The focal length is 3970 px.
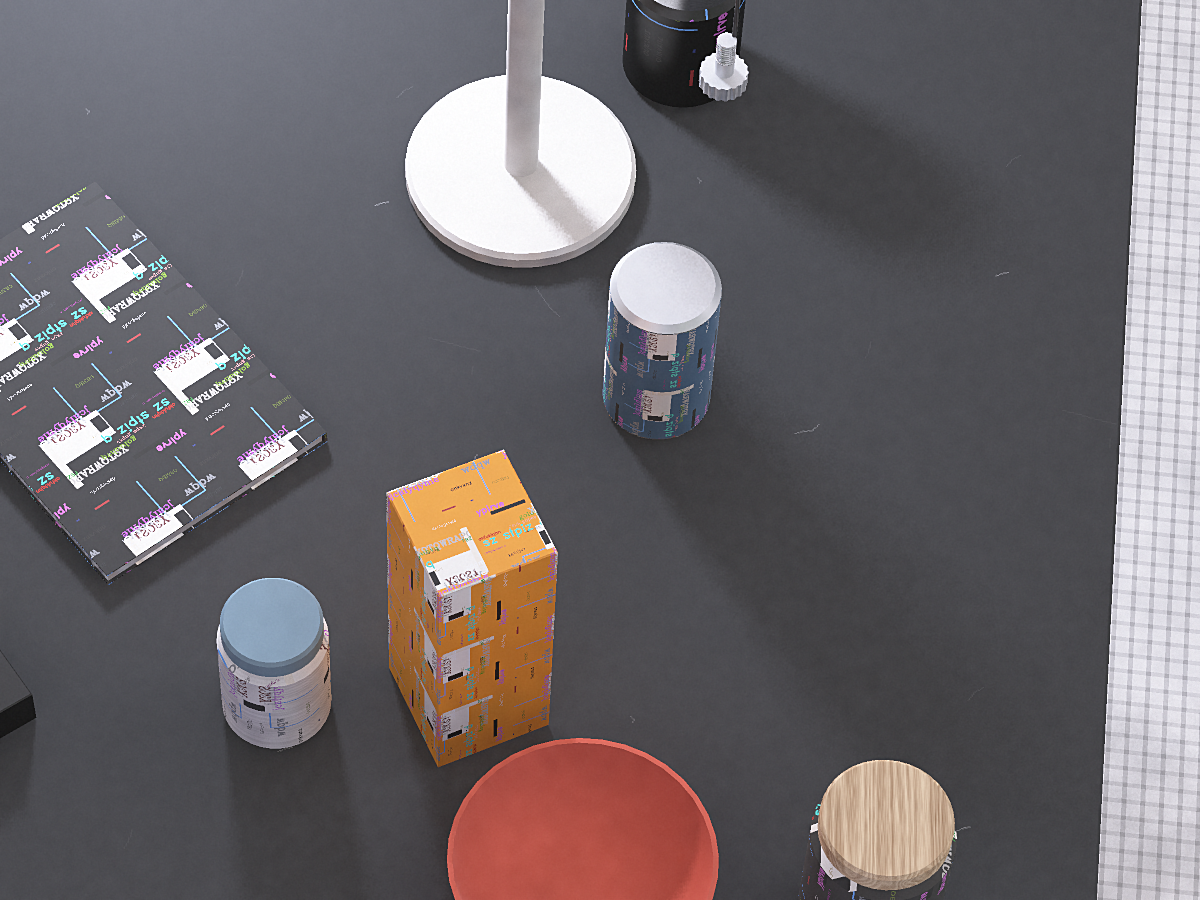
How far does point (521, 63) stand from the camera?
2.405m

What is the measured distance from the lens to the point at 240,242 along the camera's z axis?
97.80 inches

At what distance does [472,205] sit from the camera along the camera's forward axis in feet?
8.165

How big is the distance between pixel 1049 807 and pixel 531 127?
534mm

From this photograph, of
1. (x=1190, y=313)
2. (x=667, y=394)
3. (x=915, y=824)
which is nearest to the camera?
(x=915, y=824)

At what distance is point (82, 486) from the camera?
93.31 inches

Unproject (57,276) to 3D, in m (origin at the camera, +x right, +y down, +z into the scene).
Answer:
(-0.335, -0.107, 2.451)

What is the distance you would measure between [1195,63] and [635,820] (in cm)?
171.6

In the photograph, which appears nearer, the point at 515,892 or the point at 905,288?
the point at 515,892

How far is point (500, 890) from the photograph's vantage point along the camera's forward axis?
2239 millimetres

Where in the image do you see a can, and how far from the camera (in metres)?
(661,340), 2.321 metres

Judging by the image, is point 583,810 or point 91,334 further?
point 91,334

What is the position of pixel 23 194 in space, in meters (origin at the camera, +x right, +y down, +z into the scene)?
(-0.363, -0.161, 2.498)

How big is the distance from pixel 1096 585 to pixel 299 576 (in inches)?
18.72

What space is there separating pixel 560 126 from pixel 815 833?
0.579 m

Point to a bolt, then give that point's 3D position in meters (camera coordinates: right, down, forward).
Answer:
(723, 71), at (0.073, -0.223, 2.337)

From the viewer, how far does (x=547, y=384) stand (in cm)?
243.5

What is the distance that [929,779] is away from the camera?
214.6cm

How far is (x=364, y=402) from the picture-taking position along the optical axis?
2423 mm
